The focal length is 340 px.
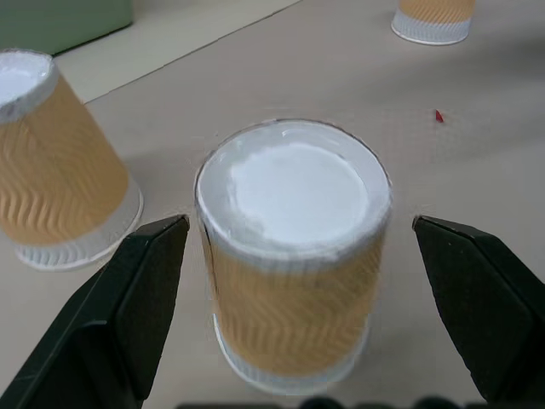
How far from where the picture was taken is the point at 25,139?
136mm

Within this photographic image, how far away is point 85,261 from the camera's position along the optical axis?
0.17 meters

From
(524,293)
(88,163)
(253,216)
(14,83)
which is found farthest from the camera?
(88,163)

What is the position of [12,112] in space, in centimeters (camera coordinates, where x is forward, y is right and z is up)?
(13.0, -10.4, 3.8)

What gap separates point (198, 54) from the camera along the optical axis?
314 mm

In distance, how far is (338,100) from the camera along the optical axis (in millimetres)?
249

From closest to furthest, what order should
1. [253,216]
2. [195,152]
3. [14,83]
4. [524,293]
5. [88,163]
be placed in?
[524,293]
[253,216]
[14,83]
[88,163]
[195,152]

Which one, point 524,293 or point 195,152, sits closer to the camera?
point 524,293

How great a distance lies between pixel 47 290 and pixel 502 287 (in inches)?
7.25

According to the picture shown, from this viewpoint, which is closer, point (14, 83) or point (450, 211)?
point (14, 83)

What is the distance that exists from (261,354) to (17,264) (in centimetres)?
14.2

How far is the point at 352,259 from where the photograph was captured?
0.281 ft

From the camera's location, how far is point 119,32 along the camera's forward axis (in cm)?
36.0

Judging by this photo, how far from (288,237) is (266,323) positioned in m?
0.03

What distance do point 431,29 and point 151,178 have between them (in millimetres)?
271

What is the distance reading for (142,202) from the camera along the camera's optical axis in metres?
0.20

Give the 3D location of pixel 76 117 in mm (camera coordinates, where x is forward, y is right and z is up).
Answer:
(155, -92, 42)

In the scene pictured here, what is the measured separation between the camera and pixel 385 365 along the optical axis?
0.12 metres

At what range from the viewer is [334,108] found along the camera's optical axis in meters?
0.24

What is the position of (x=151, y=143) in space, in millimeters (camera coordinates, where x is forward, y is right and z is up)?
(231, -84, 44)

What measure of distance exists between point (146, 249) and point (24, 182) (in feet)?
0.35

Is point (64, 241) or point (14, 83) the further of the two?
point (64, 241)
